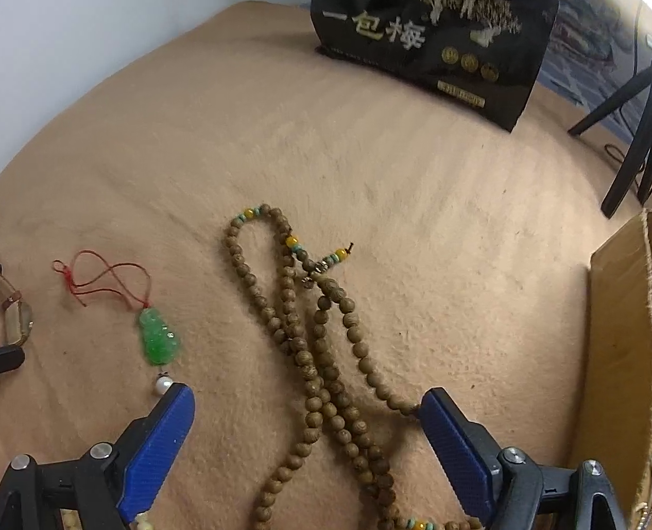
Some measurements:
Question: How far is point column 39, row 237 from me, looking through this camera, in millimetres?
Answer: 170 millimetres from the camera.

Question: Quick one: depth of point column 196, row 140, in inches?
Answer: Somewhere near 8.4 inches.

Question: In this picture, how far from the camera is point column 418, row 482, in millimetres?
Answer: 105 millimetres from the camera.

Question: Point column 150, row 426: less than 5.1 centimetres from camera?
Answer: no

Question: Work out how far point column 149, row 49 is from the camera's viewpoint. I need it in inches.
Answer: 13.8 inches or so.

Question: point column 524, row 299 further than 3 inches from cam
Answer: yes

